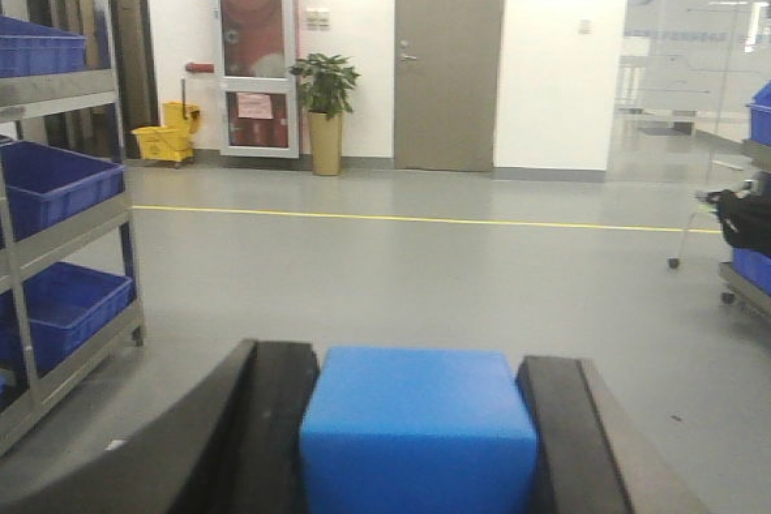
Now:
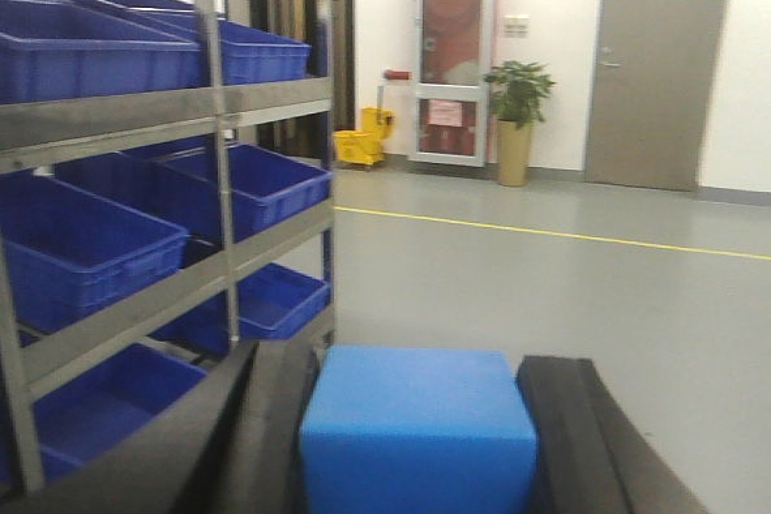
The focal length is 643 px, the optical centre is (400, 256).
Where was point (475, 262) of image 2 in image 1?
[291, 249]
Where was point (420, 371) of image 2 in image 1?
moved
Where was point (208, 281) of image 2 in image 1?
out of view
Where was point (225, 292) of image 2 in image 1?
[9, 293]
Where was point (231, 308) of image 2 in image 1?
[19, 309]
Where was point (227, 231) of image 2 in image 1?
[7, 229]
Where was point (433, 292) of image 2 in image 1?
[250, 281]
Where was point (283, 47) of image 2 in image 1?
[56, 39]
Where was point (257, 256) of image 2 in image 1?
[44, 254]
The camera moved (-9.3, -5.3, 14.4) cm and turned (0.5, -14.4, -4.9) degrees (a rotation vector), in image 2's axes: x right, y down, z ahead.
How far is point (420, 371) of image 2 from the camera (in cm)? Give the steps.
Same point in image 1: it moved, so can't triangulate
Depth by eye: about 10.5 cm
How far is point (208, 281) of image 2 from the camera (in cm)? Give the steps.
Same point in image 1: out of view, so can't triangulate
Depth by eye: about 158.9 cm
